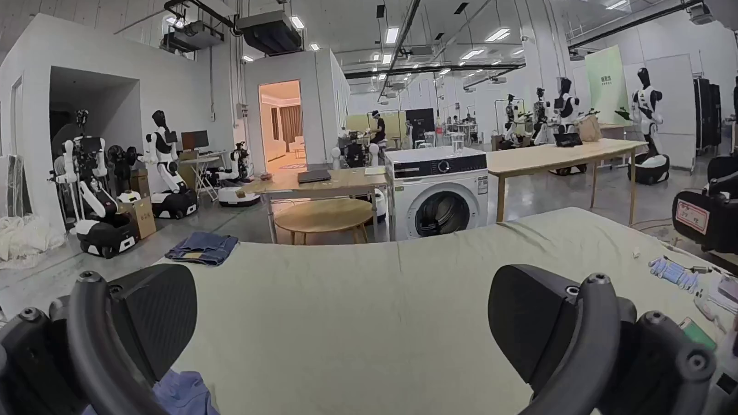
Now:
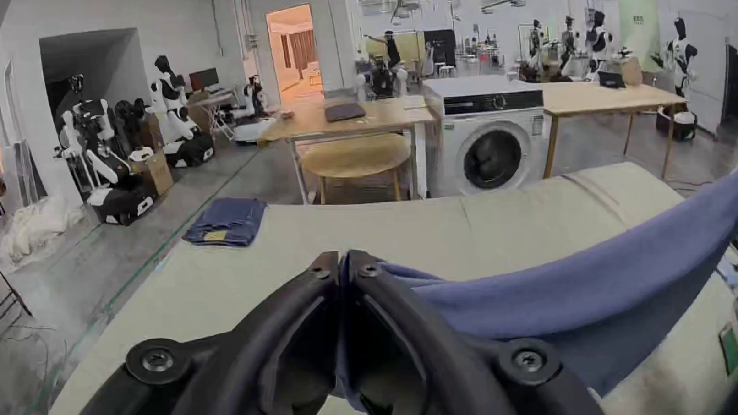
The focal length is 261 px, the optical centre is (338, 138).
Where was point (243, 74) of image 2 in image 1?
[231, 140]
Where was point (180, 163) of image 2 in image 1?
[164, 214]
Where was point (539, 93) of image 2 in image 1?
[482, 156]
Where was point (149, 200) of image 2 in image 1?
[131, 240]
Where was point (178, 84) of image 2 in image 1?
[171, 139]
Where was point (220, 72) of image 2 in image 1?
[210, 135]
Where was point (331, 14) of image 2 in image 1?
[319, 91]
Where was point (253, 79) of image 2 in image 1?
[240, 145]
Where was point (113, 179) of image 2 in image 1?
[101, 213]
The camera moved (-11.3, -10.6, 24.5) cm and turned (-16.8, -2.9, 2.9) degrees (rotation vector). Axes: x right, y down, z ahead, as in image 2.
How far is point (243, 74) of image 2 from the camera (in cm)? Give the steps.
Same point in image 1: (231, 140)
Lens distortion: small
With the camera's turn undone = (231, 140) rotated by (16.8, 2.9, -2.9) degrees = (241, 67)
Shift in y = 67 - 74 = -7 px, too small to triangulate
Depth by eye ~ 553.7 cm
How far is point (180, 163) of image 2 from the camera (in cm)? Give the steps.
Same point in image 1: (164, 214)
Lens distortion: too large to triangulate
Depth by eye ~ 307.2 cm
